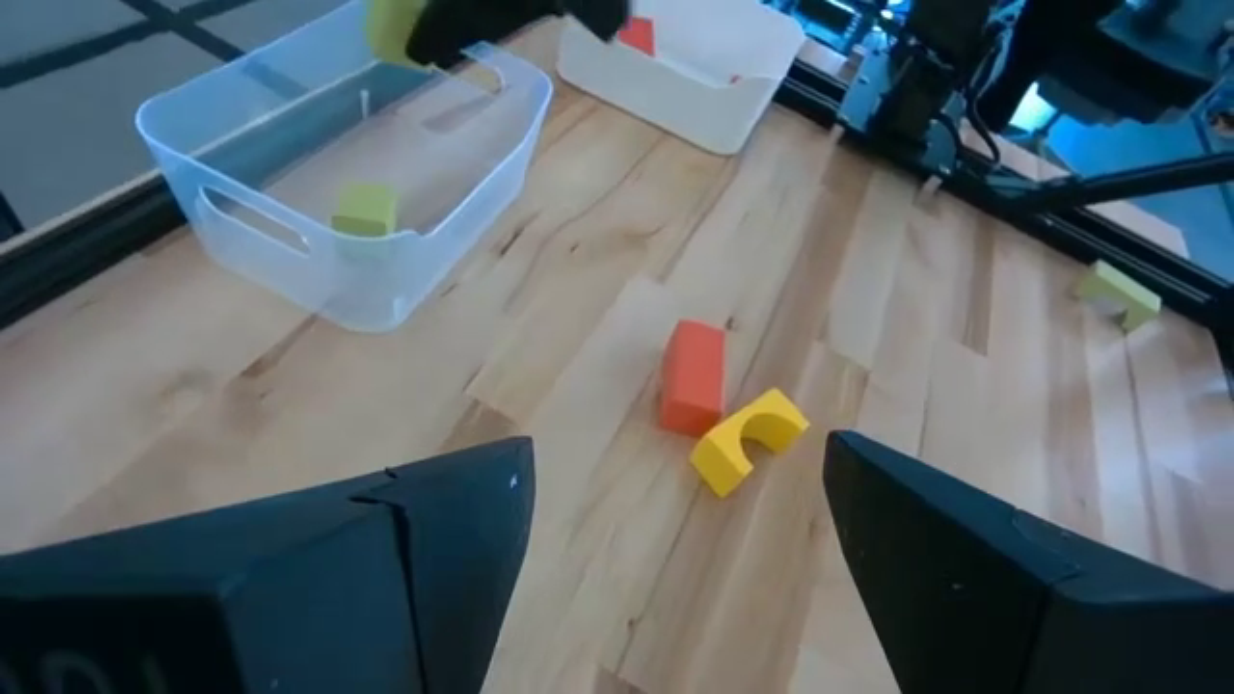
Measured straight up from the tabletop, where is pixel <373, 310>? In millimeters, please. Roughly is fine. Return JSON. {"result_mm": 20}
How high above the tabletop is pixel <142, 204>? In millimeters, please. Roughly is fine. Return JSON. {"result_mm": 16}
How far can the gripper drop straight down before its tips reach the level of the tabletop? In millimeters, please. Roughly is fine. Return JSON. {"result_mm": 203}
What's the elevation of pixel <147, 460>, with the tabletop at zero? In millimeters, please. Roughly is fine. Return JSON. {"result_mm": 0}
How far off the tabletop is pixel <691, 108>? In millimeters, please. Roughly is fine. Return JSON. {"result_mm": 31}
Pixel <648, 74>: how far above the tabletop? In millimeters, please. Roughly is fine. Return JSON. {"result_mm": 41}
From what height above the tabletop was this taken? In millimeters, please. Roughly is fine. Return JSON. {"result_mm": 295}
